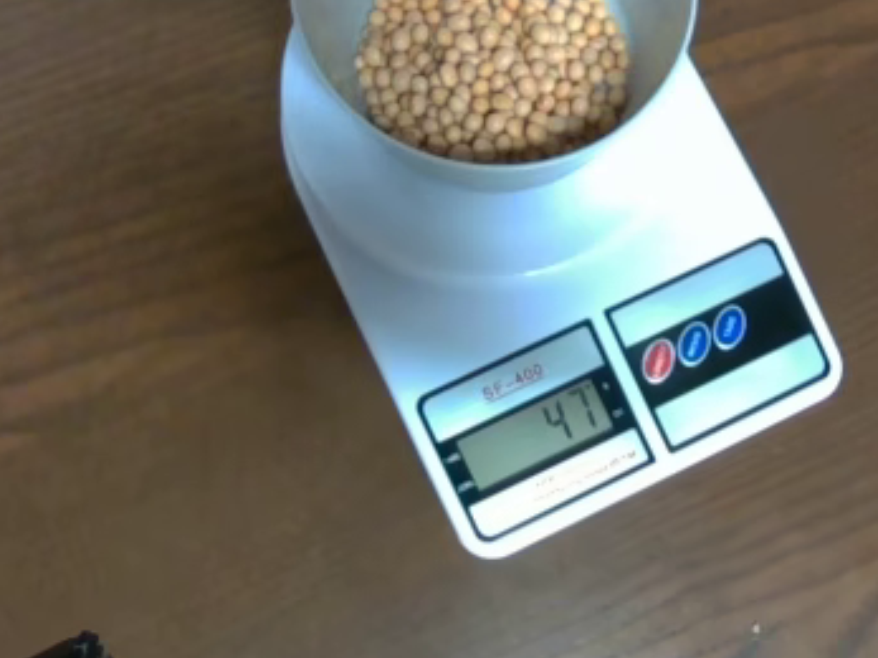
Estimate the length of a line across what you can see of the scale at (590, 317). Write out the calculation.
Physical size ≈ 15.1 cm
Edge pixels: (355, 314), (732, 136)
Size in the image = √((732 - 355)² + (314 - 136)²) = 417 px
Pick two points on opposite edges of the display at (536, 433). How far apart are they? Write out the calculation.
Physical size ≈ 5.1 cm
Edge pixels: (469, 466), (601, 403)
Size in the image = √((601 - 469)² + (466 - 403)²) = 146 px
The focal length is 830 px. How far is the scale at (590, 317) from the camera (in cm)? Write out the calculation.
Distance = focal length · physical size / size in the image = 830 · 15.1 / 417 = 30.1 cm
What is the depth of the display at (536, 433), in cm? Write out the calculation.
Distance = focal length · physical size / size in the image = 830 · 5.1 / 146 = 29.0 cm
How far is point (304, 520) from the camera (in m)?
0.295
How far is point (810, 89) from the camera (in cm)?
33.0
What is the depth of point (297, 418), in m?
0.300
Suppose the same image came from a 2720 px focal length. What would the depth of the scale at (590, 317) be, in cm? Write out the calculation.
Distance = focal length · physical size / size in the image = 2720 · 15.1 / 417 = 98.5 cm
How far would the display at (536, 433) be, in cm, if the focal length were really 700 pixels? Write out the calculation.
Distance = focal length · physical size / size in the image = 700 · 5.1 / 146 = 24.5 cm
